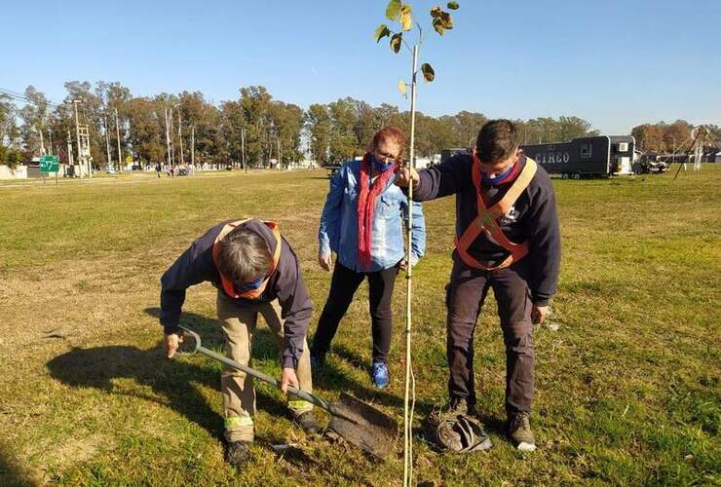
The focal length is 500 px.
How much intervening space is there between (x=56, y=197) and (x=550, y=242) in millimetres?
26547

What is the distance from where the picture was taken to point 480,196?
10.1ft

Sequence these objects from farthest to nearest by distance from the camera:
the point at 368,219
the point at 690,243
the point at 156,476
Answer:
the point at 690,243 > the point at 368,219 > the point at 156,476

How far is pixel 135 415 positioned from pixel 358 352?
1984 mm

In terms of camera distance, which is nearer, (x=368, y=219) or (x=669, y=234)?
(x=368, y=219)

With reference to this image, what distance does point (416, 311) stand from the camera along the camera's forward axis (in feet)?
19.8

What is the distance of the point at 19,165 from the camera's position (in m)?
57.8

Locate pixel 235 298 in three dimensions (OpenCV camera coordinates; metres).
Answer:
(-0.80, 0.35, 3.20)

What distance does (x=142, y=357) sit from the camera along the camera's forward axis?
4.60 meters

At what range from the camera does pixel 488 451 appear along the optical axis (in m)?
3.24

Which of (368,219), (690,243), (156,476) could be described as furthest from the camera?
(690,243)

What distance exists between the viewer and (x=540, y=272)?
10.1 ft

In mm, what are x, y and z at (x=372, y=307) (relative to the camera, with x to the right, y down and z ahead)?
(99, 518, 4082)

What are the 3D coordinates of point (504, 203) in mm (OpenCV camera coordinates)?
(848, -238, 2967)

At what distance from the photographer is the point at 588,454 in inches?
125

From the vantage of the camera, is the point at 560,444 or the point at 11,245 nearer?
the point at 560,444

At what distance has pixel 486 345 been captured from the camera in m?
4.92

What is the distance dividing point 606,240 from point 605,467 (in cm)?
873

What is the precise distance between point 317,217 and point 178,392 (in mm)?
12296

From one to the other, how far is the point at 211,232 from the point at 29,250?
9351mm

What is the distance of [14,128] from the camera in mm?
78500

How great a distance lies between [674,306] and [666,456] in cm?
350

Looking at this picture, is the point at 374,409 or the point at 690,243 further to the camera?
the point at 690,243
